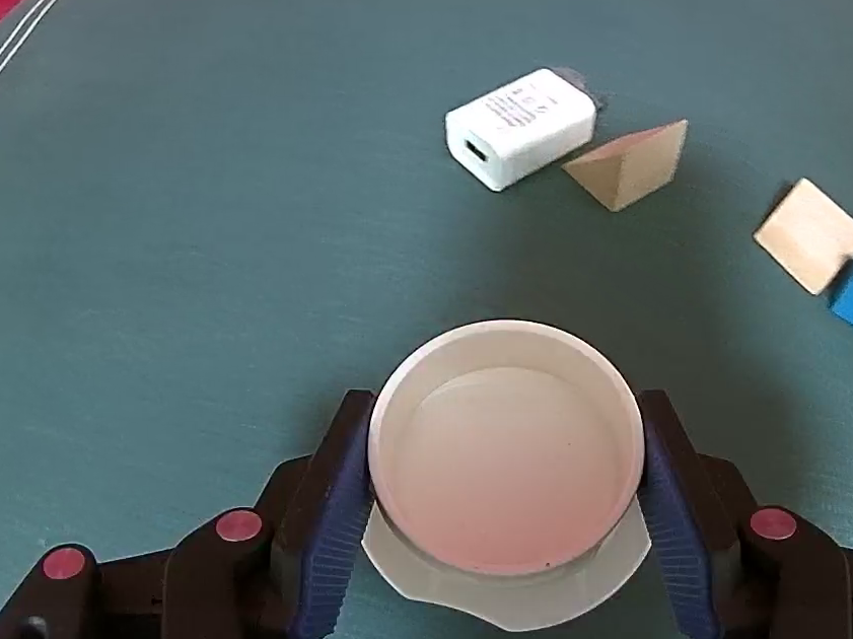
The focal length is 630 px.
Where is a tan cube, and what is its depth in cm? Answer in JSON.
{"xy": [808, 235], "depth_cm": 19.0}
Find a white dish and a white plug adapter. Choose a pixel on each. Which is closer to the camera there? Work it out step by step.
White dish: pixel (549, 596), depth: about 10.4 cm
White plug adapter: pixel (532, 121), depth: about 20.3 cm
Compare the depths: 10.4 < 20.3
Answer: white dish
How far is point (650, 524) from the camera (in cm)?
9.9
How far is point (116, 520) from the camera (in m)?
0.129
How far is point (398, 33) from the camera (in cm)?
28.0
